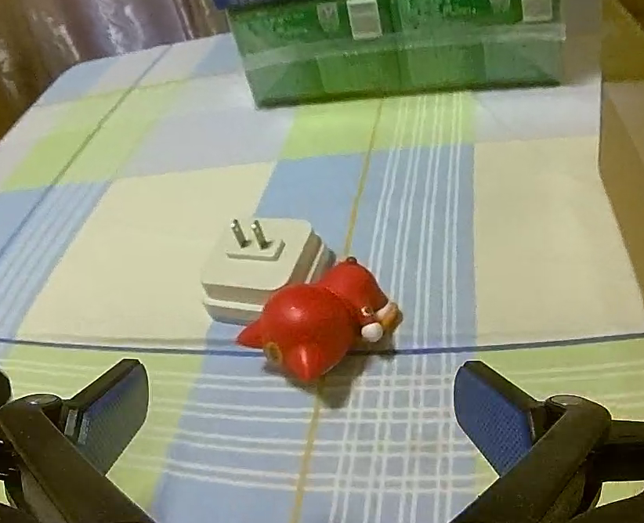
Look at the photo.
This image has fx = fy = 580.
From the viewpoint of this photo, the spot at pixel (113,6) is 57.9 inches away.
The spot at pixel (83,78) is at a depth of 26.5 inches.
distance from the spot at pixel (113,6) to the spot at pixel (422,19) is roughly 53.6 inches
The spot at pixel (422,19) sits 16.1 inches from the camera.
